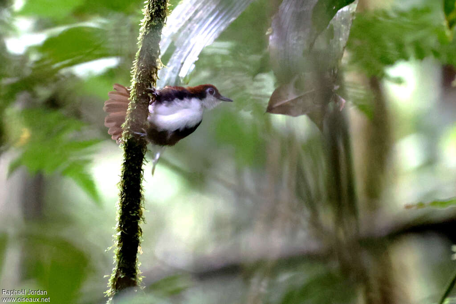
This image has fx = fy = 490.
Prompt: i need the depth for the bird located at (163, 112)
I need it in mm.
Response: Estimated at 475 mm.

